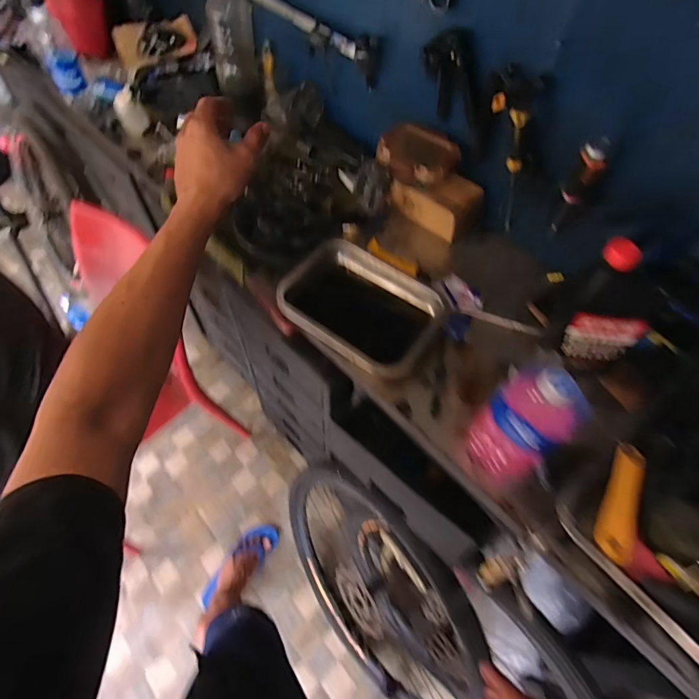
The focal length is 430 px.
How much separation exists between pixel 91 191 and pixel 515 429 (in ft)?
5.346

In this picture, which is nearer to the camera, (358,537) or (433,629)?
(433,629)

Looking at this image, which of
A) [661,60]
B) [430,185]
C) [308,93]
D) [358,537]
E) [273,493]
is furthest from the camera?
[273,493]

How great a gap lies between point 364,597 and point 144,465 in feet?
2.800

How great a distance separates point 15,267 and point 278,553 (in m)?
1.526

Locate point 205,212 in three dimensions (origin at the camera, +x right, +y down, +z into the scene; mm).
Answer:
(-143, -135, 416)

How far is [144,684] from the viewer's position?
3.684 ft

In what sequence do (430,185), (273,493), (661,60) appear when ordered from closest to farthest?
(661,60) < (430,185) < (273,493)

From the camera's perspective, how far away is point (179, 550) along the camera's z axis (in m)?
1.278

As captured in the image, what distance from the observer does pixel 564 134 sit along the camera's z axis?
2.050 ft

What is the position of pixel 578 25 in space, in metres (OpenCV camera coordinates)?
(0.291, -0.414, 0.540)

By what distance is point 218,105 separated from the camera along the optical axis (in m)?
0.479

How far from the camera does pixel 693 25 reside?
1.539 feet

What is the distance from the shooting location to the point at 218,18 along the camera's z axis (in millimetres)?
787

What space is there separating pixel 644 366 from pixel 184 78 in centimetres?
113.4

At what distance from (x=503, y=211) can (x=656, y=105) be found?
0.954 feet

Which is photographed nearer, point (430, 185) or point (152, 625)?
point (430, 185)

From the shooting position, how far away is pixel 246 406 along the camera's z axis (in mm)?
1572

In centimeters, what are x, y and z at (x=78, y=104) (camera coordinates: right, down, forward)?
(-67.3, -60.7, 102.7)

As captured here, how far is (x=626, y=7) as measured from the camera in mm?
500

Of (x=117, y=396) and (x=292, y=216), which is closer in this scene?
(x=117, y=396)

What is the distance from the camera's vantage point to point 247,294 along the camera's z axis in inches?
35.02

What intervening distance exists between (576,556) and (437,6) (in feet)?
2.596
